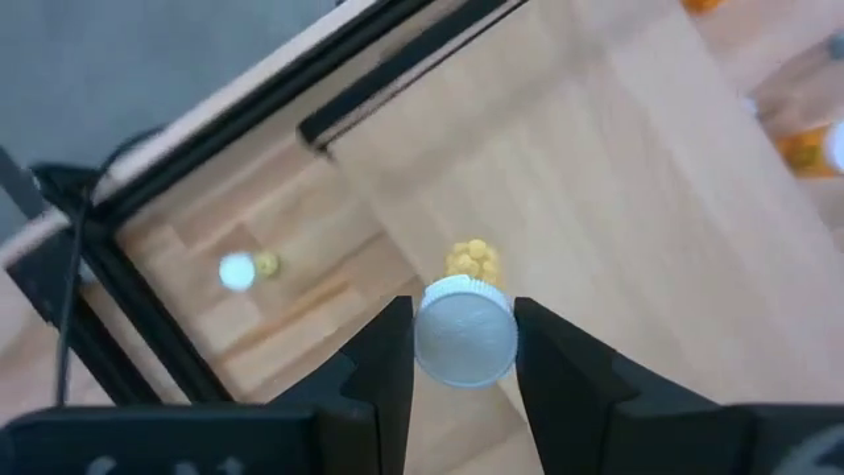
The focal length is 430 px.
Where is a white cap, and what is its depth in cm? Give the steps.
Position in the image: (464, 325)
Endpoints: (466, 276), (466, 387)
Apparent size = 387 - 276 = 111 px
Physical size: about 2.7 cm
Distance from the camera = focal length * physical size / apparent size = 430 * 2.7 / 111 = 10.5 cm
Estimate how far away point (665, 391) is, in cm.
6.1
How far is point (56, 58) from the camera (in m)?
1.164
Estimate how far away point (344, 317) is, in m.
0.375
